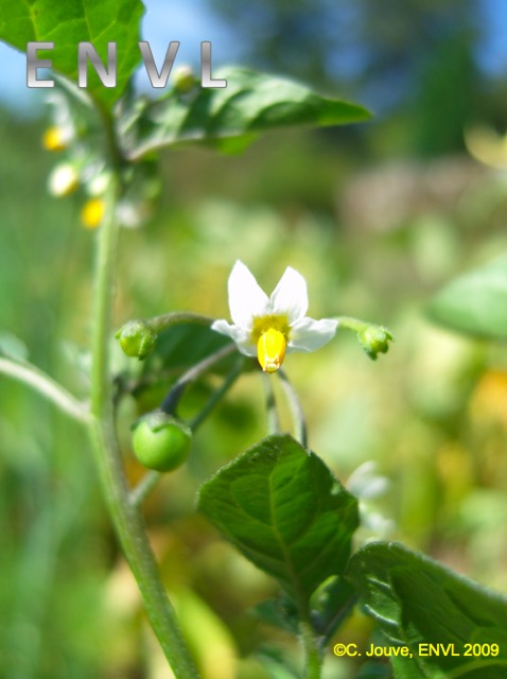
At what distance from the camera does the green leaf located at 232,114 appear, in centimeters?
14.1 centimeters.
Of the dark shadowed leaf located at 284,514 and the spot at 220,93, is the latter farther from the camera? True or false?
True.
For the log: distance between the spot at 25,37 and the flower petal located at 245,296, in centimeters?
3.2 centimeters.
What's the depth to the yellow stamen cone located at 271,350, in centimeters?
12.1 centimeters.
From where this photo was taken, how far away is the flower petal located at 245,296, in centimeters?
12.6 centimeters.
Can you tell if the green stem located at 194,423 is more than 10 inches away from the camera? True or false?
False.
